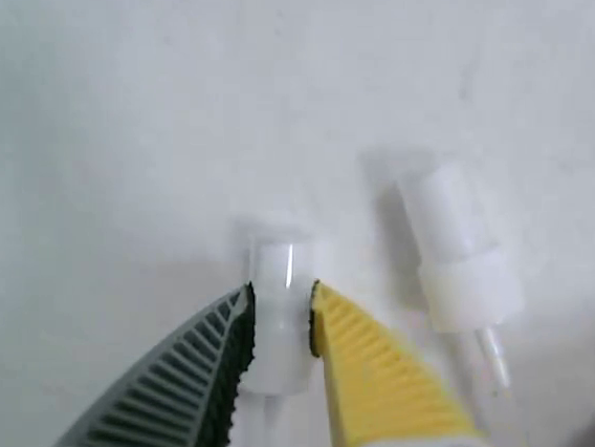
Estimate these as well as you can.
Q1. From the spot at pixel (378, 39), how far is the spot at pixel (70, 349), in cm? Digits only.
A1. 13

Q2. Less than 10 cm between the lens and the spot at pixel (70, 349)? Answer yes or no.
A2. No

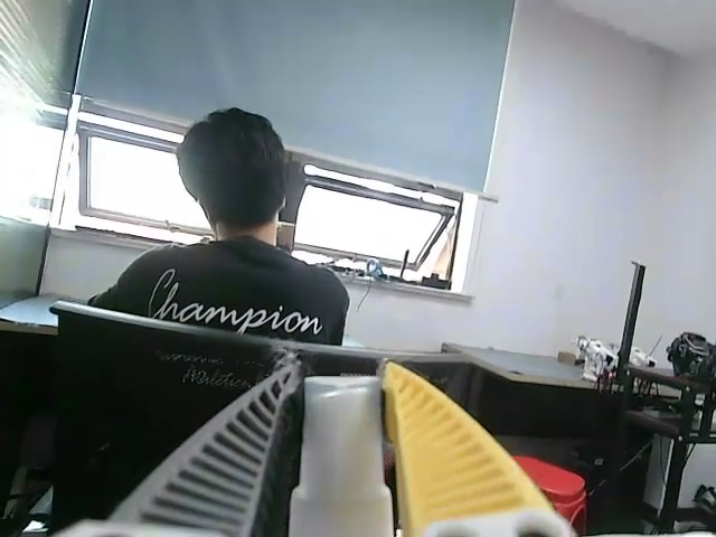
Q3. From the spot at pixel (672, 20), how far is the spot at pixel (590, 34), in cm? Digits only.
A3. 37

Q4. Less than 400 cm between the lens and the spot at pixel (93, 172)? Answer yes or no.
A4. Yes

